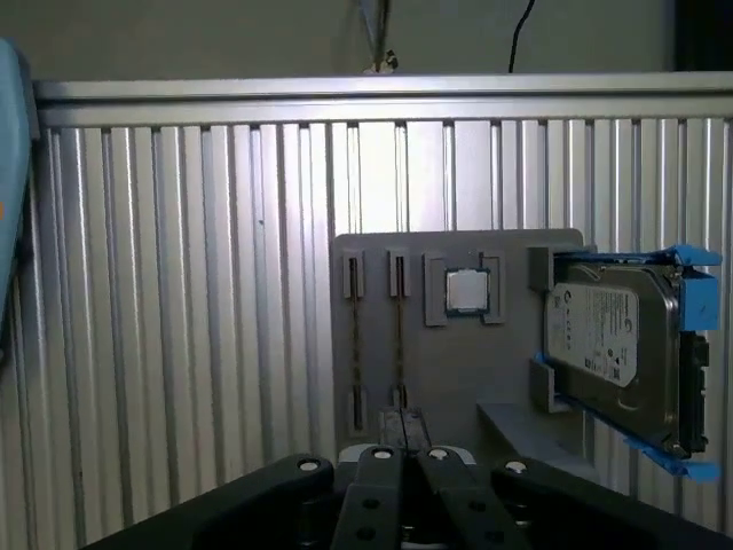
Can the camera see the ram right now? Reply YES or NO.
YES

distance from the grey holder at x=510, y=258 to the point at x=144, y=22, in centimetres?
The distance is about 79.8 centimeters.

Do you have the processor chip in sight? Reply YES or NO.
YES

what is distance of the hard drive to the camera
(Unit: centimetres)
It's about 27.1 centimeters away.

